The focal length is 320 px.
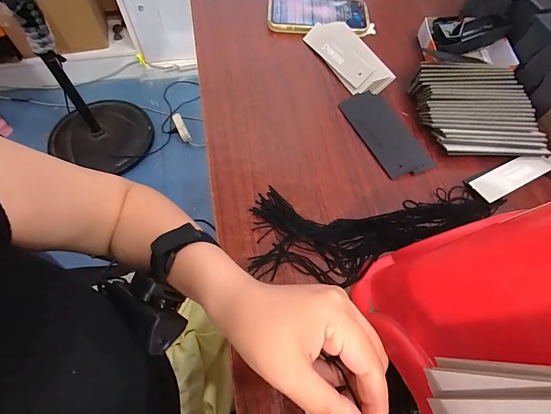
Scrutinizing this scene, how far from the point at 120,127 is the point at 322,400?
4.689 feet

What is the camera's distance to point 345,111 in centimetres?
42.0

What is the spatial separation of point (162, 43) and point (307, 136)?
4.397ft

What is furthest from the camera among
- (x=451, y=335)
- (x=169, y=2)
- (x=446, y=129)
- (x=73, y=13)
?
(x=73, y=13)

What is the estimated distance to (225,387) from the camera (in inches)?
17.08

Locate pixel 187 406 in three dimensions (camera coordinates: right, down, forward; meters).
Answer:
(-0.101, 0.231, 0.369)

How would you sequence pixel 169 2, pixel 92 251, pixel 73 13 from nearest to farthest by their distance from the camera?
1. pixel 92 251
2. pixel 169 2
3. pixel 73 13

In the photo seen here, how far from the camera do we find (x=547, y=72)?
403mm

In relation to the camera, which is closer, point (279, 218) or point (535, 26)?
point (279, 218)

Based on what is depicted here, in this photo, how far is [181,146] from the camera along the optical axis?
132.0 cm

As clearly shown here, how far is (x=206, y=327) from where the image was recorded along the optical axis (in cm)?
45.6

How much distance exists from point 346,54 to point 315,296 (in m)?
0.377

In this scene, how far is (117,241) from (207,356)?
0.230 metres

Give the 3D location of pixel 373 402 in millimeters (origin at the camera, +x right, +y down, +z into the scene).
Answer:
(50, 100, 163)

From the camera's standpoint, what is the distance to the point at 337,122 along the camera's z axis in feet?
1.347

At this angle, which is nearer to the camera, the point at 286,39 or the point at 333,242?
the point at 333,242

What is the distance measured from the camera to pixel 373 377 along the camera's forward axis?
164mm

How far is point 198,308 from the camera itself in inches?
18.50

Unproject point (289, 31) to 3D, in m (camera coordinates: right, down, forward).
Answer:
(0.022, -0.269, 0.488)

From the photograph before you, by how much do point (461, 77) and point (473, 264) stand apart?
1.022 ft

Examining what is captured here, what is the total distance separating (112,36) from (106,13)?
11.4 centimetres

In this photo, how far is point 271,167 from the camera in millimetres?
377

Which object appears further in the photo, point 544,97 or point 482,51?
point 482,51
